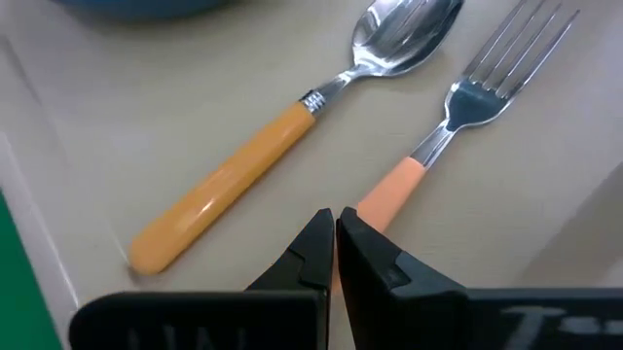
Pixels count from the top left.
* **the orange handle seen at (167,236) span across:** 16 millimetres
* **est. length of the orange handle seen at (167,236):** 105 millimetres
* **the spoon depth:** 164 millimetres
